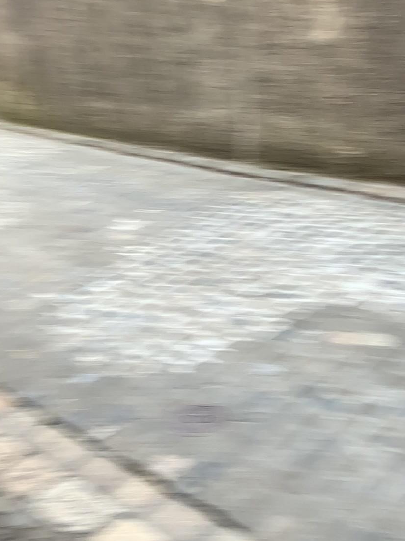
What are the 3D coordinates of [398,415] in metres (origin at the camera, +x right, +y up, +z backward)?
(0.59, -0.43, -2.37)

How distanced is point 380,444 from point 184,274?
5.26 feet

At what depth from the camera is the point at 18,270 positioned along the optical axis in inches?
158

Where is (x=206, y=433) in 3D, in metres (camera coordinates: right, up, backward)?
(0.01, -0.50, -2.41)

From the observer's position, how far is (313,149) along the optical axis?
4.90 metres

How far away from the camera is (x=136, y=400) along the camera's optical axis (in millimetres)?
2659

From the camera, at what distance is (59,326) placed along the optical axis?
3321mm

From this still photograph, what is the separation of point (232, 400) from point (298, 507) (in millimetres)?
593

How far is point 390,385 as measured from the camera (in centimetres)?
252

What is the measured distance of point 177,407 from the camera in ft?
8.46

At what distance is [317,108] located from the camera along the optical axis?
4785 millimetres

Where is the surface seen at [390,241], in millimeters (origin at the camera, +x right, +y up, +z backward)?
(885, 136, -3706)

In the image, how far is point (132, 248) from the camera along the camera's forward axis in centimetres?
408

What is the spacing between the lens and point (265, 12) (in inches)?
193
